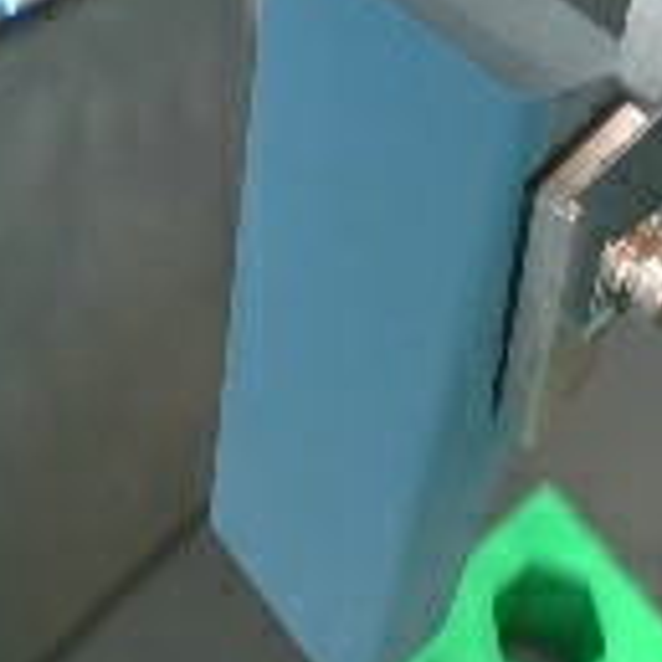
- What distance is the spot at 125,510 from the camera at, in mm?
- Roughly 430 millimeters.
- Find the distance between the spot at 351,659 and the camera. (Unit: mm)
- Roughly 155 millimeters.
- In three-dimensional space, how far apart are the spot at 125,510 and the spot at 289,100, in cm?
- Roughly 33 centimeters.
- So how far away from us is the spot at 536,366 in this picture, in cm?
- Roughly 12 centimeters.
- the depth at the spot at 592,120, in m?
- Roughly 0.11 meters.
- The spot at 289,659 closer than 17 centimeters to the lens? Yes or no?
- No.
